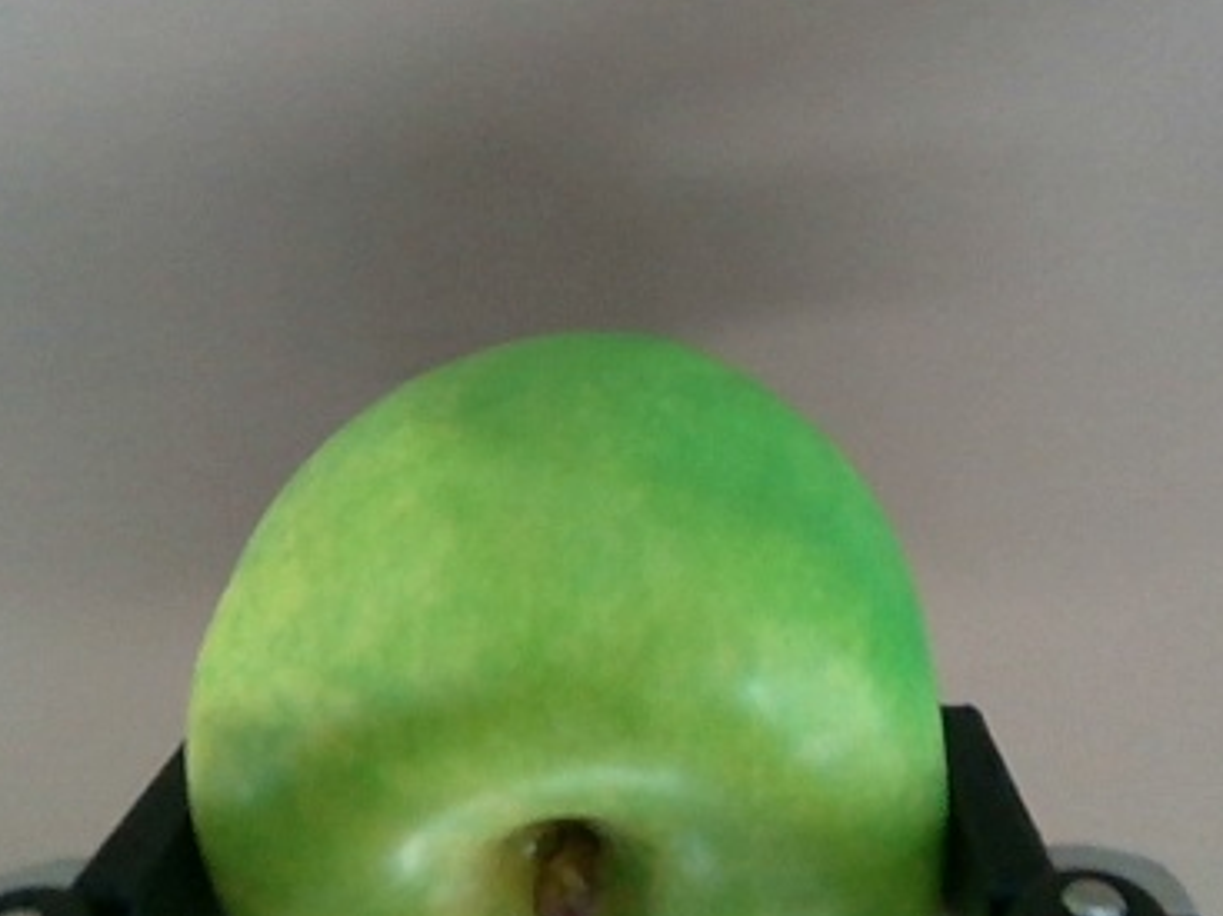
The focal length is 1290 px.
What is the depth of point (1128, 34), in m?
0.287
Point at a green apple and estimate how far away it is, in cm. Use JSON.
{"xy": [571, 731], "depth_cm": 10.9}
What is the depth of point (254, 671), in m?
0.118
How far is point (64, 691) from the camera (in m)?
0.415
